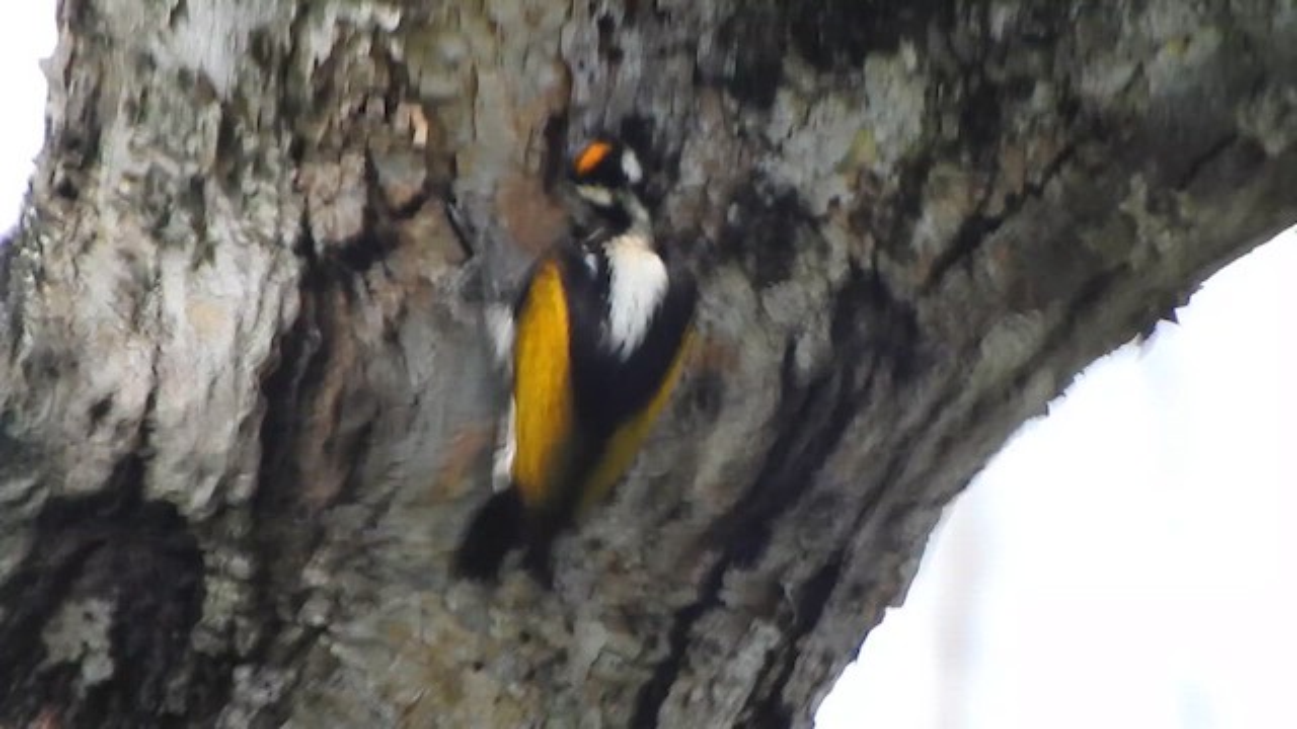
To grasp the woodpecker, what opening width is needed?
0.1m
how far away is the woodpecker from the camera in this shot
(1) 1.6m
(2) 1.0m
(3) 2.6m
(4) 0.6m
1
